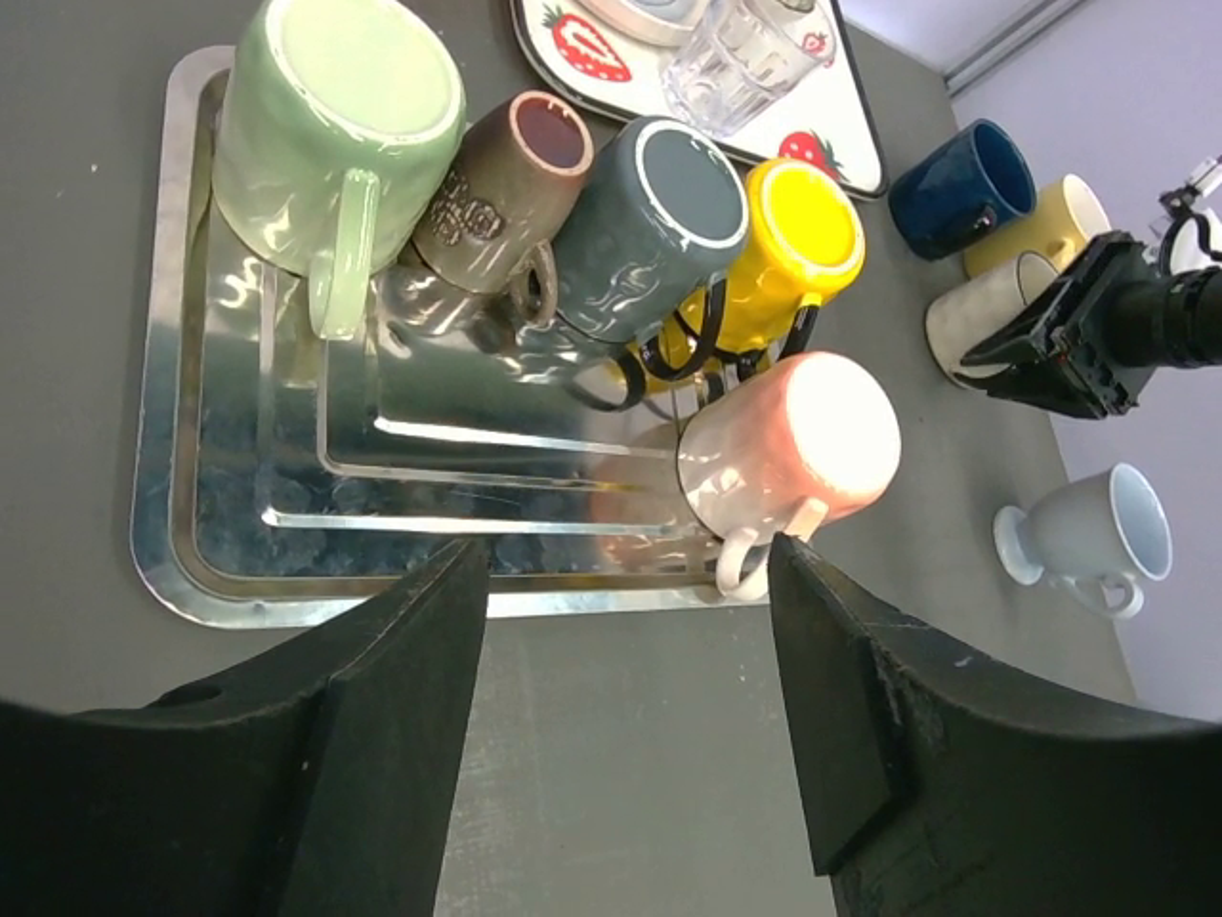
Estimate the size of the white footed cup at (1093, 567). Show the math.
Physical size ≈ 10.1 cm
Edge pixels: (1063, 486), (1113, 618)
Apparent size = √((1113 − 1063)² + (618 − 486)²) = 141 px
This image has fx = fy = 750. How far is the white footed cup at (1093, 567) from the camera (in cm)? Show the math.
Distance from the camera = focal length × physical size ÷ apparent size = 750 × 10.1 ÷ 141 = 53.7 cm
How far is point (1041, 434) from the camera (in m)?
0.70
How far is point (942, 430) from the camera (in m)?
0.59
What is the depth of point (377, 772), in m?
0.09
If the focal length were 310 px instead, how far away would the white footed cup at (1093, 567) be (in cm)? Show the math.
Distance from the camera = focal length × physical size ÷ apparent size = 310 × 10.1 ÷ 141 = 22.2 cm
